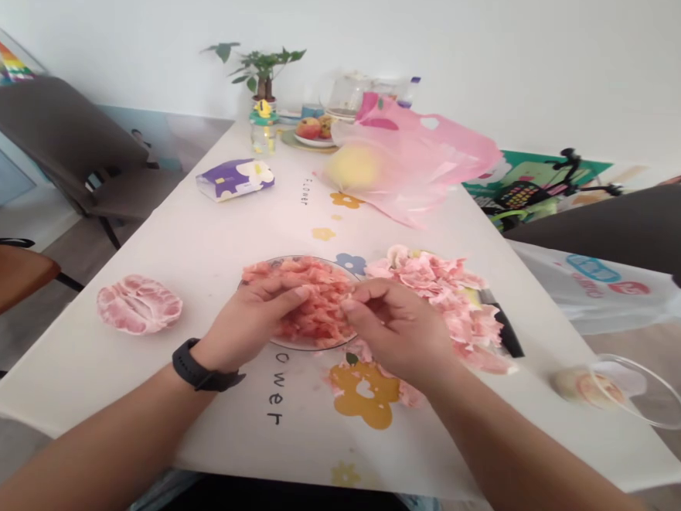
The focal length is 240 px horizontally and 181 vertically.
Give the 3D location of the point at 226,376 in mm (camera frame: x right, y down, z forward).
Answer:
(-108, 154, 205)

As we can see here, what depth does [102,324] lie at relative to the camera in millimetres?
246

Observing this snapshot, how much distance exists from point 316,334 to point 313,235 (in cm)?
28.2

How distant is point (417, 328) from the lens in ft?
0.698

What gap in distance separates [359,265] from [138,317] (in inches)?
14.83

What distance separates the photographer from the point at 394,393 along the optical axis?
32.4 centimetres

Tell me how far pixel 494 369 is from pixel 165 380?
1.263ft

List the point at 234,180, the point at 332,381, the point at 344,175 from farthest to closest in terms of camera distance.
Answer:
the point at 344,175 > the point at 234,180 > the point at 332,381

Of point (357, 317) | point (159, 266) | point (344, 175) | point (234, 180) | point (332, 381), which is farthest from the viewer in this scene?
point (344, 175)

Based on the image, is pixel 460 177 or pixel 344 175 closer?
pixel 460 177

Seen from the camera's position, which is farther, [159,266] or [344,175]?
[344,175]

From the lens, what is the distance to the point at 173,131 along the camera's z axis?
1068 millimetres

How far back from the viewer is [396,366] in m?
0.216

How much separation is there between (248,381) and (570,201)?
2.119 m

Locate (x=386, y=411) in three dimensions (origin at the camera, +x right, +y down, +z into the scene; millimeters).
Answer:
(53, 253, 307)

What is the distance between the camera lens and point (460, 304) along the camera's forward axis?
413 mm

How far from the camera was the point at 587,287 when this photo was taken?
0.738 m

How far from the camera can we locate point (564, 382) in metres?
0.394

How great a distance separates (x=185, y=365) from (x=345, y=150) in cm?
63.4

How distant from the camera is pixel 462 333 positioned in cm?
36.6

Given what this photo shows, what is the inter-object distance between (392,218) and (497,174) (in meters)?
1.241

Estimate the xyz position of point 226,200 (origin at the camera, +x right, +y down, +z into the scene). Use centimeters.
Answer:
(-27.2, -17.4, 53.2)
